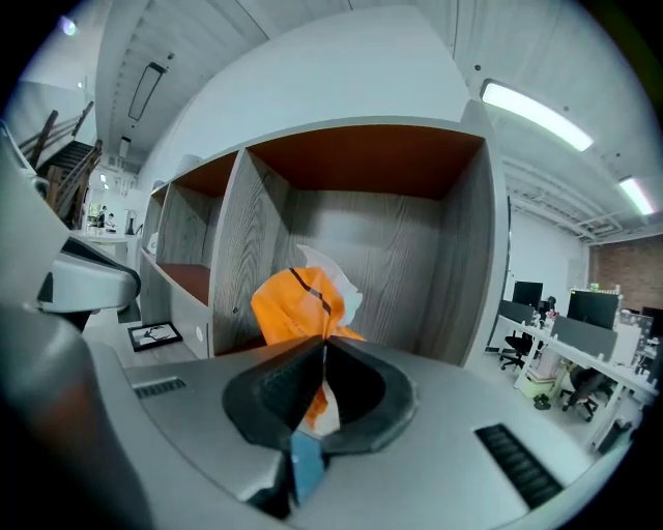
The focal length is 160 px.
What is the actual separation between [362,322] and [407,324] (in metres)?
0.07

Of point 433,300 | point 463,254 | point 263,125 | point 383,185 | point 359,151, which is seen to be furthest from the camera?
point 263,125

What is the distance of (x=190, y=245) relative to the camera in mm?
344

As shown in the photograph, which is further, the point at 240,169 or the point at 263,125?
the point at 263,125

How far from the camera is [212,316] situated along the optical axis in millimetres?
156

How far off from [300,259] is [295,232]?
5.0cm

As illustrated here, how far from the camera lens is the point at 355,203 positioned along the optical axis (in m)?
0.24

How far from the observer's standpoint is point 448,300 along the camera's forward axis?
13.2 cm

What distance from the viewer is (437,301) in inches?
6.23

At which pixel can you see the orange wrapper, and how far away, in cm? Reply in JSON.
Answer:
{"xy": [301, 305], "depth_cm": 14.3}

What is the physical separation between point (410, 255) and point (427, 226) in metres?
0.05

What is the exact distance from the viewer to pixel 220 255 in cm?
15.7

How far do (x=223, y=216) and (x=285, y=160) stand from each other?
10.4 centimetres

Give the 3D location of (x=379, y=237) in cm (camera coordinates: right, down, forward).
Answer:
(7.4, -3.5, 22.3)

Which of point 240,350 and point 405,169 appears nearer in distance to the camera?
point 405,169

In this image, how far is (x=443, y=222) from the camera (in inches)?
6.96

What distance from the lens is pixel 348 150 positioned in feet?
0.46

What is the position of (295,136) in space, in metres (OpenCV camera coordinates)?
(-0.034, -0.124, 0.129)
